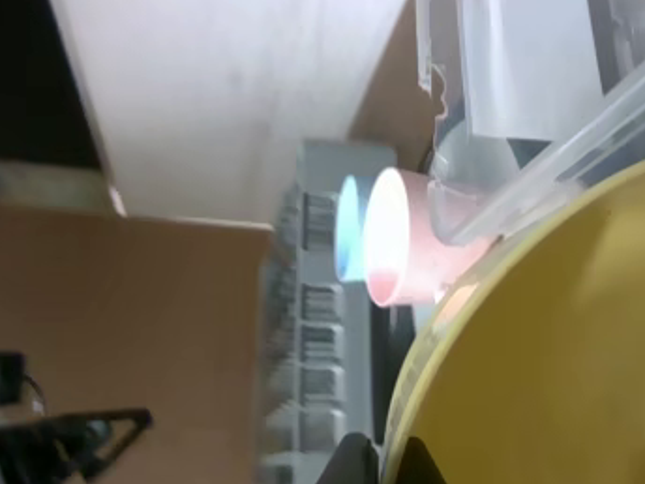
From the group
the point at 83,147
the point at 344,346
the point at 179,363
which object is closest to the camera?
the point at 344,346

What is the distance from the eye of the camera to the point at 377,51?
0.742 m

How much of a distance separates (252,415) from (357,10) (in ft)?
2.493

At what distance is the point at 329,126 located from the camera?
0.911m

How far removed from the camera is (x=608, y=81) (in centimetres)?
24.8

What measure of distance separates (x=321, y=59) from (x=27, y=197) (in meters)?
0.715

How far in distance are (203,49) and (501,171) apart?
23.97 inches

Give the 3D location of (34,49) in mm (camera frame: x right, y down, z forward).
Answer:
(-361, -244, 804)

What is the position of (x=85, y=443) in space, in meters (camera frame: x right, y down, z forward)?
(-0.175, 0.150, 0.470)

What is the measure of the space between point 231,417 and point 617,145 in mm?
1109

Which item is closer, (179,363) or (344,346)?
(344,346)

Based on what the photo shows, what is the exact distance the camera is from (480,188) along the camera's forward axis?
21.3 centimetres

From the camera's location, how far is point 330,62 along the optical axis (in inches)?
30.16

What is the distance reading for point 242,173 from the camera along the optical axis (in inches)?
41.64

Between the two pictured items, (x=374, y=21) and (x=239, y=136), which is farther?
(x=239, y=136)

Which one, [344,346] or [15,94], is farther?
[15,94]

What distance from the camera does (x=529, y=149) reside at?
0.734ft

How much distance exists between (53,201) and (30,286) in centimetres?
16.3

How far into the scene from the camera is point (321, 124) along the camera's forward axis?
35.67 inches

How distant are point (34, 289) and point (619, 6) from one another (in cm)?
114.3

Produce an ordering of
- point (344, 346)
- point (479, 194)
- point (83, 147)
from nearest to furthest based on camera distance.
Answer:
1. point (479, 194)
2. point (344, 346)
3. point (83, 147)

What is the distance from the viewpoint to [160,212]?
4.007 feet

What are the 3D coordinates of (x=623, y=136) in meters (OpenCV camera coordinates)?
(0.068, -0.024, 0.132)
